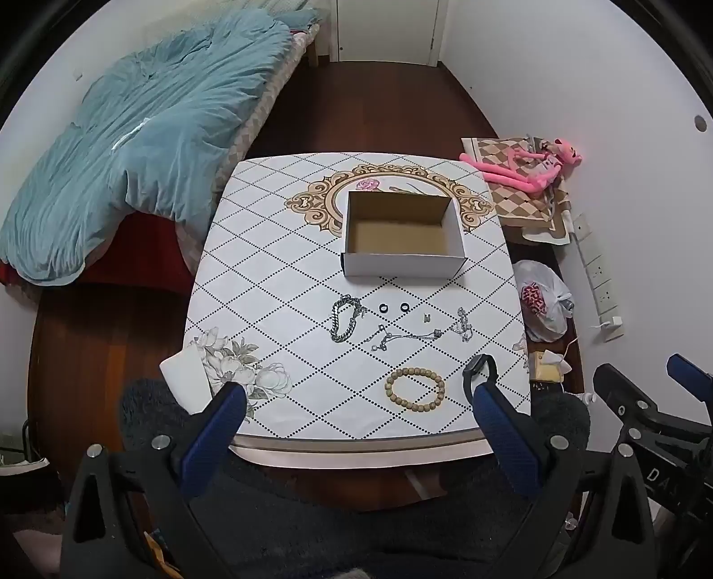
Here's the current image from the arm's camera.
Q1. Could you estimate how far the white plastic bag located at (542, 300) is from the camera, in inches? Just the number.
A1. 27.8

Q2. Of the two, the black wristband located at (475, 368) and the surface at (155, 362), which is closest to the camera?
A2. black wristband located at (475, 368)

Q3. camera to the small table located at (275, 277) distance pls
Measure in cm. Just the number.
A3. 43.7

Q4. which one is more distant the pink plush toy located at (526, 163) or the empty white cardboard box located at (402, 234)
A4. pink plush toy

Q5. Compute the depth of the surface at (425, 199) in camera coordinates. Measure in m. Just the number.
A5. 0.429

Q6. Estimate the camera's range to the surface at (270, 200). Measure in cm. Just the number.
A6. 50.5

